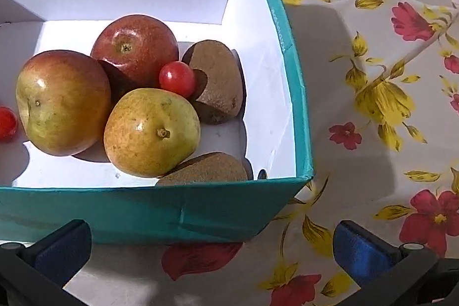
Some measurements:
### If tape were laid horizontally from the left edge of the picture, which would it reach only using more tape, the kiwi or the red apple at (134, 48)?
the kiwi

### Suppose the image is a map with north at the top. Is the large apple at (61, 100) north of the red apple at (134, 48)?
no

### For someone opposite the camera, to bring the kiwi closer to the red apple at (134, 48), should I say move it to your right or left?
right

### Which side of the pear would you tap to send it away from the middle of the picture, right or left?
right

